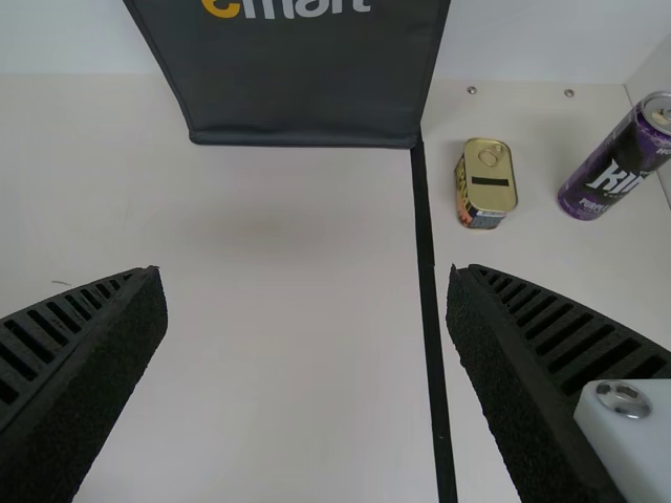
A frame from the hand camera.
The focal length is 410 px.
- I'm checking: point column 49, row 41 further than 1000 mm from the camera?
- No.
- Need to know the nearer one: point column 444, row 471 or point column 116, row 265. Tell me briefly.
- Point column 444, row 471, by the look of it.
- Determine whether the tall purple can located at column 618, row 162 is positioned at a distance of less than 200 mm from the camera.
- No.
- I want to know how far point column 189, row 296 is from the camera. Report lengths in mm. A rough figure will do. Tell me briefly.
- Somewhere near 455 mm.
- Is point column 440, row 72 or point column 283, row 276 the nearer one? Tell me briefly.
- The closer one is point column 283, row 276.
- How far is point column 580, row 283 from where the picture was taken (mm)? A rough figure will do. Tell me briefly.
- Point column 580, row 283 sits about 469 mm away.
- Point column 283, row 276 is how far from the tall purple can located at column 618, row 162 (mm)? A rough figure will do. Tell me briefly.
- Close to 368 mm.
